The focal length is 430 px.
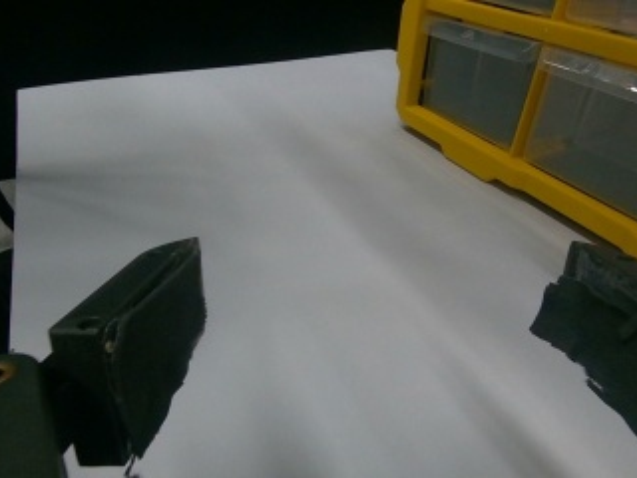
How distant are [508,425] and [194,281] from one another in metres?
0.152

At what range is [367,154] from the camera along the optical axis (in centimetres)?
37.8

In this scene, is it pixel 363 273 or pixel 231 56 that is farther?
pixel 231 56

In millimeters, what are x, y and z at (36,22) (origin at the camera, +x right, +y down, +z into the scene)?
(-597, -459, 935)

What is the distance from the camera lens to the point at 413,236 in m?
0.283

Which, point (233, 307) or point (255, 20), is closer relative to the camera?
point (233, 307)

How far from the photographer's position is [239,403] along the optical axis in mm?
187

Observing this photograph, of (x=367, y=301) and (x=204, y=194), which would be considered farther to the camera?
(x=204, y=194)

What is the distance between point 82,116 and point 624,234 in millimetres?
474

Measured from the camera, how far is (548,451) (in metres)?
0.168

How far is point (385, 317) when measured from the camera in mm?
225

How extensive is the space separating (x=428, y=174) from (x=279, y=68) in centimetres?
31.0

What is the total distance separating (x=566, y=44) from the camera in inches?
10.19

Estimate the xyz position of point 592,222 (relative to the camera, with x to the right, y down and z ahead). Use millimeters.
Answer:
(178, -11, 272)

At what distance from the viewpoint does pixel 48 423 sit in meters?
0.055

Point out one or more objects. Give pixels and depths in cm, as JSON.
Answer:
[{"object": "organizer", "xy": [512, 166], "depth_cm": 31.4}]

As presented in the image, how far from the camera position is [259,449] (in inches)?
6.73

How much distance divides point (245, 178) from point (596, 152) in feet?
0.804
